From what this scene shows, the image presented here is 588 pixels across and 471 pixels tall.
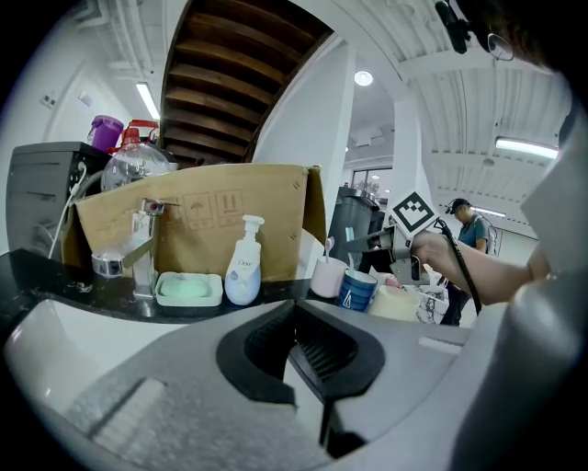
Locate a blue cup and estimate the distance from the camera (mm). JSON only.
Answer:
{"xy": [356, 291], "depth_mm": 252}

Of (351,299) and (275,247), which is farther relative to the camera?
(275,247)

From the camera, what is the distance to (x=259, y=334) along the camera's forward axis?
0.215ft

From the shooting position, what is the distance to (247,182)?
0.244 meters

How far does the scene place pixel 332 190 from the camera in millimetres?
696

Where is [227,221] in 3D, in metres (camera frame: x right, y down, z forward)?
(-0.128, -0.025, 0.253)

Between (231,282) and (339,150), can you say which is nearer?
(231,282)

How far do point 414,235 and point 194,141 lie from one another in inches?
85.07

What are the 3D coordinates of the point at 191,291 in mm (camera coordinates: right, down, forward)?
(-181, 101, 204)

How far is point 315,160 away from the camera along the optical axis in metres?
0.767

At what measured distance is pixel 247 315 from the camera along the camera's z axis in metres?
0.079

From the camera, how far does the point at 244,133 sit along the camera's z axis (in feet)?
4.794

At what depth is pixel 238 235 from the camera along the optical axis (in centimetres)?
27.2

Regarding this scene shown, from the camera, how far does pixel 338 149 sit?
25.97 inches

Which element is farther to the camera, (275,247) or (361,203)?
(361,203)

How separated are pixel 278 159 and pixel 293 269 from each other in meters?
1.136

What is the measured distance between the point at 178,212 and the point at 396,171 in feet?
5.134
